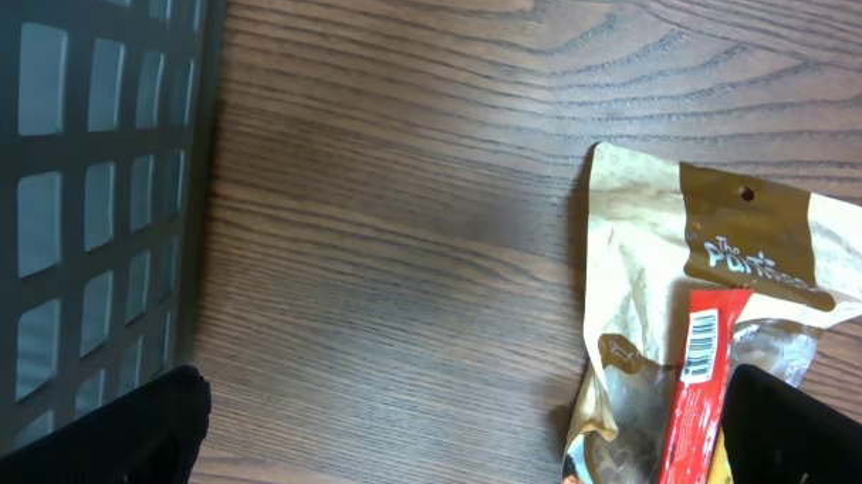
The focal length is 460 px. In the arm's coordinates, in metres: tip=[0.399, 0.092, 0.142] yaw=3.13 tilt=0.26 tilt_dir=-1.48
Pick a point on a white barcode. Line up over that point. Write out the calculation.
White barcode: pixel (702, 327)
Spot straight below the gripper: (462, 238)
Offset right in the image ≈ 0.105 m
Offset up in the image ≈ -0.027 m
Image right, in the arm's axes = (cos(yaw), sin(yaw)) = (cos(3.13), sin(3.13)) = (-1.000, 0.012)
Image up, in the arm's axes = (-sin(yaw), cos(yaw)) = (-0.012, -1.000)
Move = offset right × image right + offset up × image up = 0.105 × (-1.000, 0.012) + (-0.027) × (-0.012, -1.000) = (-0.105, 0.028) m
Goal = tip + move = (0.399, 0.092) + (-0.105, 0.028) = (0.294, 0.120) m
Distance to move = √((-0.105)² + 0.028²) = 0.109 m
Lined up before moving (within 0.02 m)? 0.109 ≥ 0.02, so no
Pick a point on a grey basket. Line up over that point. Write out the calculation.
Grey basket: pixel (111, 34)
Spot straight below the gripper: (462, 238)
Offset right in the image ≈ -0.101 m
Offset up in the image ≈ 0.081 m
Image right, in the arm's axes = (cos(yaw), sin(yaw)) = (cos(3.13), sin(3.13)) = (-1.000, 0.012)
Image up, in the arm's axes = (-sin(yaw), cos(yaw)) = (-0.012, -1.000)
Move = offset right × image right + offset up × image up = -0.101 × (-1.000, 0.012) + 0.081 × (-0.012, -1.000) = (0.100, -0.082) m
Goal = tip + move = (0.399, 0.092) + (0.100, -0.082) = (0.499, 0.010) m
Distance to move = √(0.100² + (-0.082)²) = 0.129 m
Lined up before moving (within 0.02 m)? 0.129 ≥ 0.02, so no
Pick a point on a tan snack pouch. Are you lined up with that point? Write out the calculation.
Tan snack pouch: pixel (696, 227)
Spot straight below the gripper: (462, 238)
Offset right in the image ≈ 0.110 m
Offset up in the image ≈ 0.012 m
Image right, in the arm's axes = (cos(yaw), sin(yaw)) = (cos(3.13), sin(3.13)) = (-1.000, 0.012)
Image up, in the arm's axes = (-sin(yaw), cos(yaw)) = (-0.012, -1.000)
Move = offset right × image right + offset up × image up = 0.110 × (-1.000, 0.012) + 0.012 × (-0.012, -1.000) = (-0.110, -0.011) m
Goal = tip + move = (0.399, 0.092) + (-0.110, -0.011) = (0.289, 0.081) m
Distance to move = √((-0.110)² + (-0.011)²) = 0.111 m
Lined up (within 0.02 m)? 0.111 ≥ 0.02, so no
